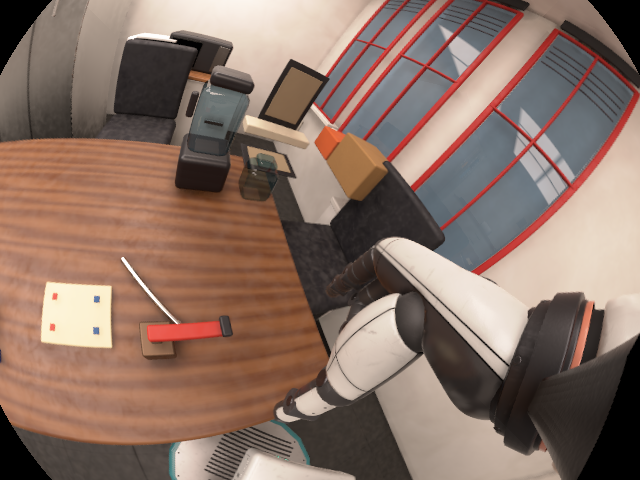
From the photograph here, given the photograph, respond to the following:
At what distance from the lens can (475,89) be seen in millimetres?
822

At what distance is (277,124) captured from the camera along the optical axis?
116.7 centimetres

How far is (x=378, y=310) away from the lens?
10.0 centimetres

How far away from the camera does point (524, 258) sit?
2.297 feet

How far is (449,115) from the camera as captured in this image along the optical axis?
0.987 m

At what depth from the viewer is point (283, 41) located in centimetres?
163.2

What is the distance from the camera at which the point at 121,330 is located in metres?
0.286

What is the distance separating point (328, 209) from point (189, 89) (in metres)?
1.286

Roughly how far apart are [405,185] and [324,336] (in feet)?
3.711

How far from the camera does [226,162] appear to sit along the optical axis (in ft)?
1.917

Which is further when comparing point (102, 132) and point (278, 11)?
point (278, 11)

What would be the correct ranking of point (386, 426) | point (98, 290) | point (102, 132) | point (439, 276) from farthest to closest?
point (386, 426), point (102, 132), point (98, 290), point (439, 276)

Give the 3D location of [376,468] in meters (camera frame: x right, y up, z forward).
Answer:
(0.399, -1.614, 0.878)

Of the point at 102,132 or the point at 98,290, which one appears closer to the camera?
the point at 98,290

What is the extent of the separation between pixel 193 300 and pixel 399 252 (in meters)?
0.474

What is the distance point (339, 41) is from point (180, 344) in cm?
292.0

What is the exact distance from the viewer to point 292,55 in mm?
1814

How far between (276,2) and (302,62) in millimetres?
833

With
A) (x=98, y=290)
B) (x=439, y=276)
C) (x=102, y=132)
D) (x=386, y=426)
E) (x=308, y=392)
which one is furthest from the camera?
(x=386, y=426)

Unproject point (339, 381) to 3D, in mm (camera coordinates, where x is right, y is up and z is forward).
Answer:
(11, -79, 102)

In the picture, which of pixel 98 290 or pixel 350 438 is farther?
pixel 350 438

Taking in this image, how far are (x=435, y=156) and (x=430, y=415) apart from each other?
1.637 m

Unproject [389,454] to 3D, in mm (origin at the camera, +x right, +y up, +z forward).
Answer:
(520, -1604, 991)
